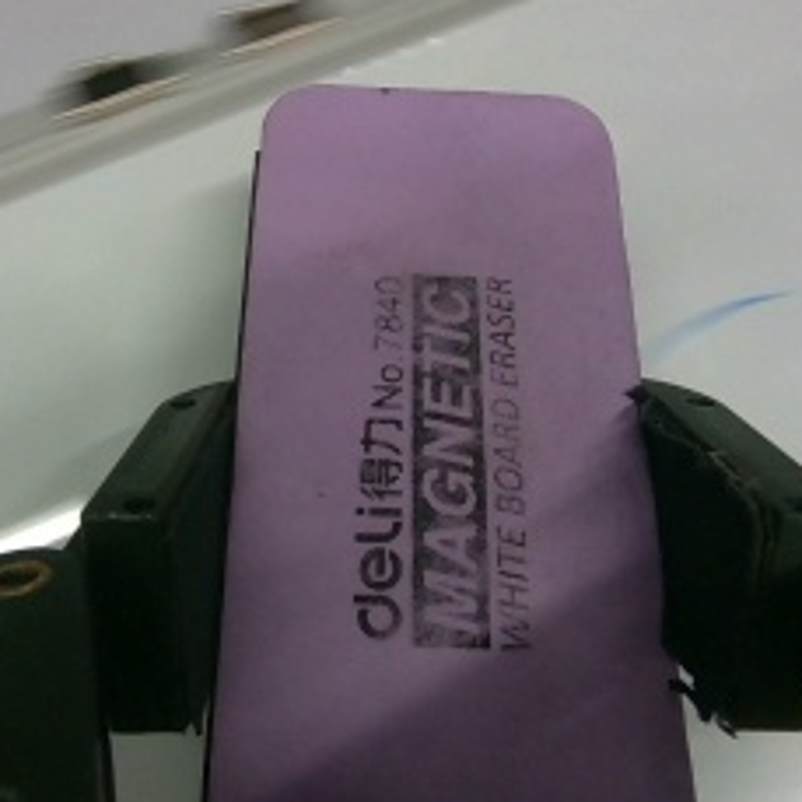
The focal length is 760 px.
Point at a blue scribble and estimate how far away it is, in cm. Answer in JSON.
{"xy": [674, 337], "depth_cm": 12.9}
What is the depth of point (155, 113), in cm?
14.2
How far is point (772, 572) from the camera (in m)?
0.06
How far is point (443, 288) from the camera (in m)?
0.09
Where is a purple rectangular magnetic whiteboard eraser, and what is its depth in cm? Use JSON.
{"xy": [446, 702], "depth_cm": 7.5}
